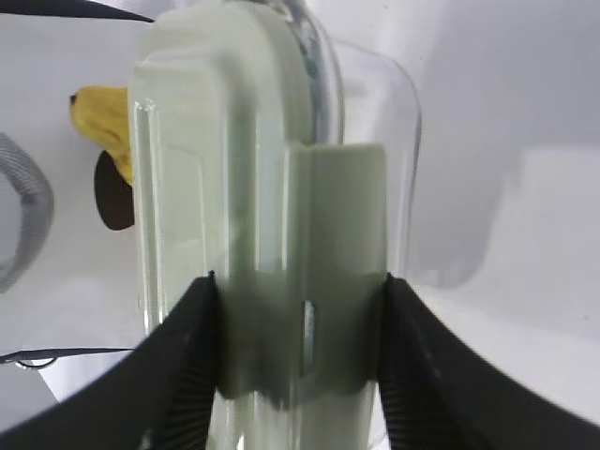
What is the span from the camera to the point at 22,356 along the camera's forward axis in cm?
28.2

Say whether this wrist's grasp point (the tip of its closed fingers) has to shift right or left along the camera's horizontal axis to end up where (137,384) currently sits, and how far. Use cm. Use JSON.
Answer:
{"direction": "left", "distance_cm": 2.4}

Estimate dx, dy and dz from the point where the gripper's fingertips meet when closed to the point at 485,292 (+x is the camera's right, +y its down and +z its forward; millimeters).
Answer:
(73, 8, 60)

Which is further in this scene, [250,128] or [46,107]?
[46,107]

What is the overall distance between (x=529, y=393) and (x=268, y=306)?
0.049m

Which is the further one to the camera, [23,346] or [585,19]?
[23,346]

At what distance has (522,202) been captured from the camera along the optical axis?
0.562 feet

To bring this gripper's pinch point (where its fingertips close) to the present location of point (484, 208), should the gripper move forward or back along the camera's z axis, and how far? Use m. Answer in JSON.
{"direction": "forward", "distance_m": 0.061}

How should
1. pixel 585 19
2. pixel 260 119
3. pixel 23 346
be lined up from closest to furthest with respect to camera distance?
pixel 260 119 < pixel 585 19 < pixel 23 346

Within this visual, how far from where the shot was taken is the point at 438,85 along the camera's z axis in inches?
7.65

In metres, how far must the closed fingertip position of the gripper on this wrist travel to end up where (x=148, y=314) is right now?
0.070

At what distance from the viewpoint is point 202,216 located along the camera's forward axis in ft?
0.382

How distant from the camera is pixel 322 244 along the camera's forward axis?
9.1 centimetres

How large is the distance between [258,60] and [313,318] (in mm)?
53

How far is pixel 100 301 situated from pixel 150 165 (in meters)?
0.201

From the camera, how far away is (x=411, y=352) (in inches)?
3.24

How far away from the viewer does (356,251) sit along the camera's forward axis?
9.5 cm

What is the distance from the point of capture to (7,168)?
0.853 ft

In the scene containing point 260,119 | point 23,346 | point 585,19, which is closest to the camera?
point 260,119

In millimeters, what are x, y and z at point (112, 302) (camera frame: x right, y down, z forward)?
(-128, 64, 313)

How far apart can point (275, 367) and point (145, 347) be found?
0.092ft

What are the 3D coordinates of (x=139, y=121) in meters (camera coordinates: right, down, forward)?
(-0.051, -0.027, 0.144)

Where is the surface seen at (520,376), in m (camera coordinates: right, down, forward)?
(0.082, 0.063, 0.174)

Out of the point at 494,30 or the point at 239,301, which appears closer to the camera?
the point at 239,301

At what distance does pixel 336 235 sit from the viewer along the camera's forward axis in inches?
3.62

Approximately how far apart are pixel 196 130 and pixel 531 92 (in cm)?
12.5

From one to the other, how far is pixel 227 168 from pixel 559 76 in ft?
0.425
